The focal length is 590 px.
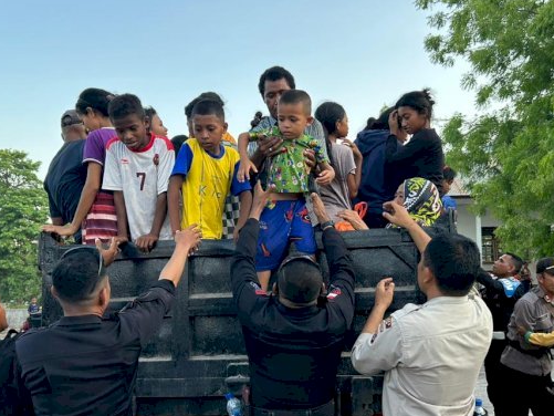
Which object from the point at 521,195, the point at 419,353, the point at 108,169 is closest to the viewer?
the point at 419,353

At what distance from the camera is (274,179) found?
310cm

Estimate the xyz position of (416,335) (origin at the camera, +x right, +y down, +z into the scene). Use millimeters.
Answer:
(568, 520, 2368)

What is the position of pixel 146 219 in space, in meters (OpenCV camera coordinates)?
(-0.78, 0.07, 3.56)

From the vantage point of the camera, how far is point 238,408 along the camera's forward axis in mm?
2682

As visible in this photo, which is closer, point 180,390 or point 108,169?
point 180,390

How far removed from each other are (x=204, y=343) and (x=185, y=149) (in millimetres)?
1115

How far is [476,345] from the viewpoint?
2433 millimetres

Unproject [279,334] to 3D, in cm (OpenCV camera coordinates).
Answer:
(1, 54, 248)

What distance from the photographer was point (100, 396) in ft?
7.42

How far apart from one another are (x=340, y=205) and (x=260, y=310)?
49.6 inches

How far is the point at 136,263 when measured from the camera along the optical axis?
124 inches

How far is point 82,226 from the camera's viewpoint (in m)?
3.62

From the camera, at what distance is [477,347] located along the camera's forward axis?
96.1 inches

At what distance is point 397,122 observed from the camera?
3.97 meters

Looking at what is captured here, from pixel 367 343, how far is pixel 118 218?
1.80m

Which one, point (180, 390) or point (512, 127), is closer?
point (180, 390)

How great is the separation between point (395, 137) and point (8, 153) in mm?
40641

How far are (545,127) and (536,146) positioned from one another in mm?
639

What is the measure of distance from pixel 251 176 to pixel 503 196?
1239 centimetres

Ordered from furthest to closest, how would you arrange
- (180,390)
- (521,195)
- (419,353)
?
(521,195)
(180,390)
(419,353)

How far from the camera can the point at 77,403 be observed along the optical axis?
2221 millimetres
